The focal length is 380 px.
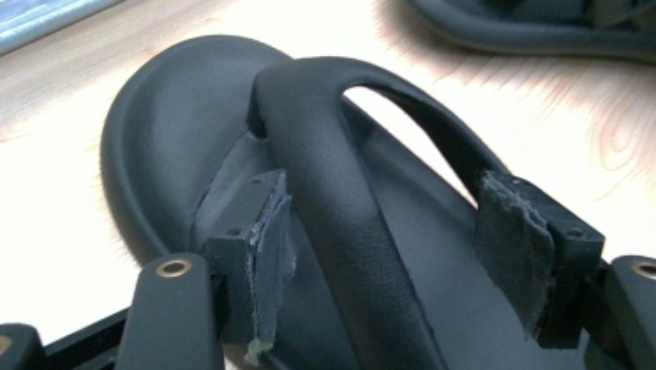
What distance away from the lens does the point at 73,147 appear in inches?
6.52

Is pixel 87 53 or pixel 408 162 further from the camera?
pixel 87 53

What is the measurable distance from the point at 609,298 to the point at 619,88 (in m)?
0.279

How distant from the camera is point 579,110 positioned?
24.8 centimetres

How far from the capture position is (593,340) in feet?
0.219

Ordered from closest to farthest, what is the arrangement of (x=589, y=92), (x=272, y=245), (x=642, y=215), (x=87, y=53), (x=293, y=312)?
(x=272, y=245)
(x=293, y=312)
(x=87, y=53)
(x=642, y=215)
(x=589, y=92)

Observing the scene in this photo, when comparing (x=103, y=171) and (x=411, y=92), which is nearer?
(x=411, y=92)

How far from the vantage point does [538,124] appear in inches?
9.17

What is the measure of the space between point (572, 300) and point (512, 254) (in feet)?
0.051

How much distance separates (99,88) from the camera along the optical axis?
0.181 m

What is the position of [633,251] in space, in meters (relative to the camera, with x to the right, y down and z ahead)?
(0.169, 0.037, 0.202)

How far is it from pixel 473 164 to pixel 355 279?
0.076 metres

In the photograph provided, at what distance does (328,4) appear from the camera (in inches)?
9.60

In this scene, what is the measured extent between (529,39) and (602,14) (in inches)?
1.57

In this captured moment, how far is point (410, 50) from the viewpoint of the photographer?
0.785 ft

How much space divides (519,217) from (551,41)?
224 millimetres

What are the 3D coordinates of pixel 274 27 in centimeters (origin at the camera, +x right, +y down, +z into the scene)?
(-3.1, -9.1, 22.4)

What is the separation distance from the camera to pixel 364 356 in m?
0.099

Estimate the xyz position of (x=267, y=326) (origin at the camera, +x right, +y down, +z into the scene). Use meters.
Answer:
(-0.013, 0.030, 0.080)

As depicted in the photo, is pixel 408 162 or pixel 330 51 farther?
pixel 330 51

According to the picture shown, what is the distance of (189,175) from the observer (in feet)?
0.508

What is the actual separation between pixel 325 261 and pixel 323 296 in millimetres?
31

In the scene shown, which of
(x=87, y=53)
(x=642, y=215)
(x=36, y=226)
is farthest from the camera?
(x=642, y=215)
